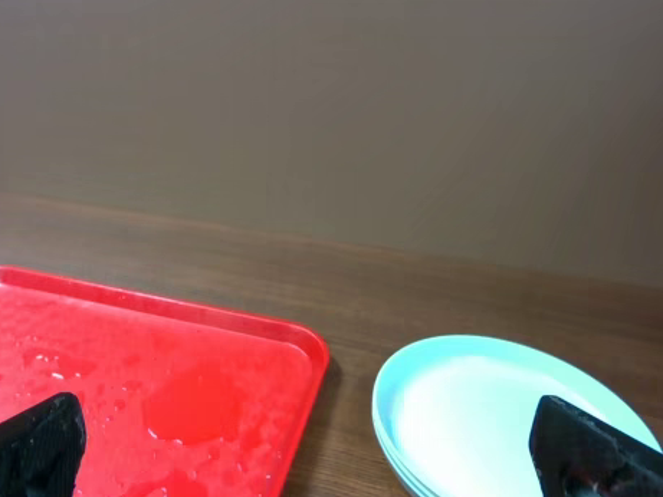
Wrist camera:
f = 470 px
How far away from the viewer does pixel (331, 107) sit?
Pixel (331, 107) has a depth from the camera of 22.9 in.
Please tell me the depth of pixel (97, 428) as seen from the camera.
From the lens, pixel (97, 428) is about 12.4 in away.
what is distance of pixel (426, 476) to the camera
Along the camera's viewing axis, pixel (426, 476) is 11.8 in out.
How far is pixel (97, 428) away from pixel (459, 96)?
Between pixel (97, 428) and pixel (459, 96), the distance is 19.4 in.
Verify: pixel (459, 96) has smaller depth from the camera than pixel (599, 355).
No.
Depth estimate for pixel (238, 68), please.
The picture puts pixel (238, 68) at a depth of 23.0 in.
